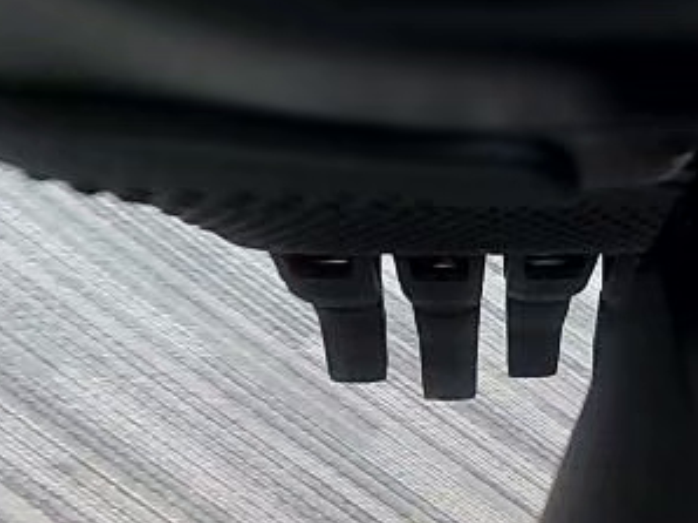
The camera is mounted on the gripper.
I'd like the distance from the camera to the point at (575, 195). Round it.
It's 7 centimeters away.
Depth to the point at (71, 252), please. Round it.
Roughly 70 centimeters.
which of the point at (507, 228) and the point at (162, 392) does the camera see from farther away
The point at (162, 392).
